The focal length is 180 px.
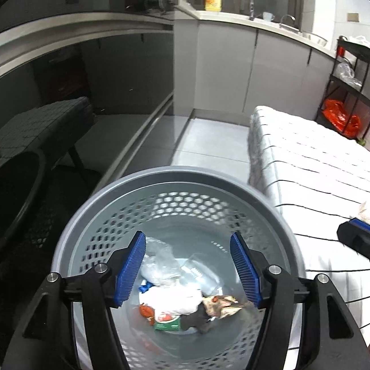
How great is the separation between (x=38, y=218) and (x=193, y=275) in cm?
32.4

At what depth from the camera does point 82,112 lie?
0.219 m

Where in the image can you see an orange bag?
(342, 117)

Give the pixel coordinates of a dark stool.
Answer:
(37,124)

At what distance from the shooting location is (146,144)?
19.60 inches

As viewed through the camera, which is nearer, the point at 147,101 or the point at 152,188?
the point at 152,188

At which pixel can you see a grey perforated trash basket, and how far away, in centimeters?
(108, 216), 20.9 centimeters

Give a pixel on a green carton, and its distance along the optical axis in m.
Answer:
(168, 323), 0.267 m

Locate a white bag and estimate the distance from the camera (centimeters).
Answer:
(177, 301), 28.7 centimeters

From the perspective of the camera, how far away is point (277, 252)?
0.555ft

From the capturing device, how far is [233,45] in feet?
2.540

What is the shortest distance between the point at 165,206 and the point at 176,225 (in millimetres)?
46

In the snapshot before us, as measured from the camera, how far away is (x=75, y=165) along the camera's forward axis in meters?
0.235

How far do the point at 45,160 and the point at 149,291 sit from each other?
1.027ft

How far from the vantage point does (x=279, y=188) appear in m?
0.237

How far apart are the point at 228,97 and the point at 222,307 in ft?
3.844

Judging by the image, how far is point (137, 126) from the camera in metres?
0.420

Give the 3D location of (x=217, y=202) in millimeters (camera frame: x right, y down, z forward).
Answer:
(45, 25, 235)

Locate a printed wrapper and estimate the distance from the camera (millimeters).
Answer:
[222,305], 224 millimeters

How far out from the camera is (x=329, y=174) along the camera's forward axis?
10.41 inches

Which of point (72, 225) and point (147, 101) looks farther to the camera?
point (147, 101)

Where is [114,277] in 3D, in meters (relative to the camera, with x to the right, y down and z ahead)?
(-0.034, 0.044, 0.069)

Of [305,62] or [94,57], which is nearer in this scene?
[94,57]
